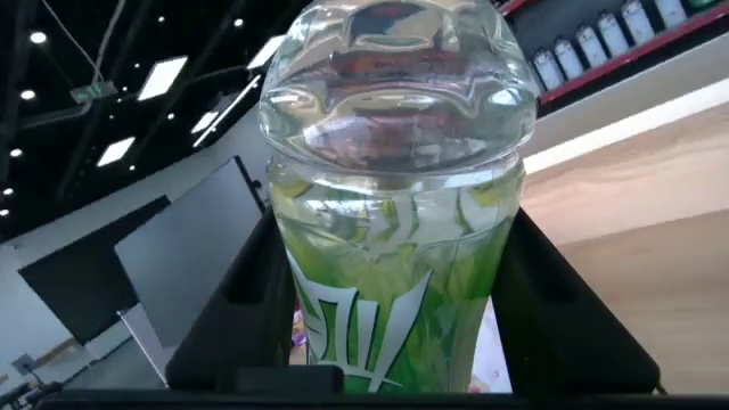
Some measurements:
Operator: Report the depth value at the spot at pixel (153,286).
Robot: about 92.8 centimetres
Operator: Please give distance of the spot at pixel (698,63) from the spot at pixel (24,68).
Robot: about 429.0 centimetres
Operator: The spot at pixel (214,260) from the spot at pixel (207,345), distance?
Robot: about 75.9 centimetres
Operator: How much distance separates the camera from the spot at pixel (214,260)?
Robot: about 77.6 centimetres
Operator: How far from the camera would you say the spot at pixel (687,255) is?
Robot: about 39.8 centimetres
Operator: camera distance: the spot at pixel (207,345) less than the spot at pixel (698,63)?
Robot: yes
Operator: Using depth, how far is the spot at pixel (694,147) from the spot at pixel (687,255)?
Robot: about 11.9 centimetres
